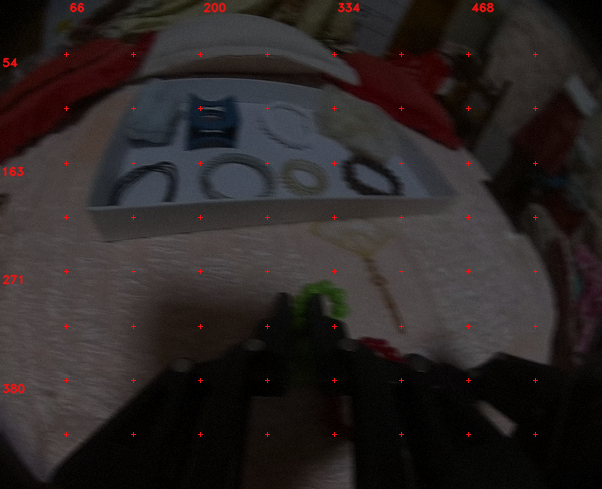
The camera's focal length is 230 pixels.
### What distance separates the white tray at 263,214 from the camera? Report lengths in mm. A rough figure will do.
143 millimeters

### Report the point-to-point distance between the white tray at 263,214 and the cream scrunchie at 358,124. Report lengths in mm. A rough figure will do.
177 millimeters

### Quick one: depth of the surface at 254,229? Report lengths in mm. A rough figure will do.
152 millimeters

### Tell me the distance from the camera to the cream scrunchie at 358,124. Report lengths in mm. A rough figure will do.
235 millimeters

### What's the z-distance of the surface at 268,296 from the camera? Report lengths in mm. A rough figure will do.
129 millimeters

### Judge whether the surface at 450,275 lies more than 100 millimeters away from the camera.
yep

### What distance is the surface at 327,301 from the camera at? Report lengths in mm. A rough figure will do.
139 millimeters

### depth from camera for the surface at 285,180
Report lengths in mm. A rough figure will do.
181 millimeters

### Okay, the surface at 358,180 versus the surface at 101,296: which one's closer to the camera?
the surface at 101,296

